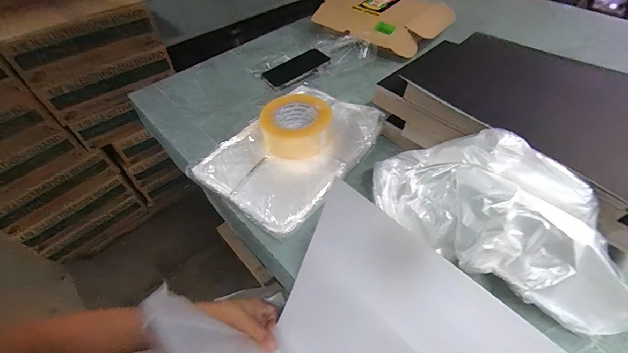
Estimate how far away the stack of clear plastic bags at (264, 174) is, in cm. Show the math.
Endpoints: (242, 212), (372, 106)
Physical span ~ 31.5 cm
Span in pixels = sqrt((372 - 242)**2 + (212 - 106)**2) = 168 px
Focal length ~ 300 px
Depth = focal length * physical span / span in pixels = 300 * 31.5 / 168 = 56.2 cm
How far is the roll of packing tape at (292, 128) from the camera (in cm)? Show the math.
Endpoints: (258, 121), (331, 121)
Physical span ~ 13.7 cm
Span in pixels = 331 - 258 = 73 px
Depth = focal length * physical span / span in pixels = 300 * 13.7 / 73 = 56.3 cm
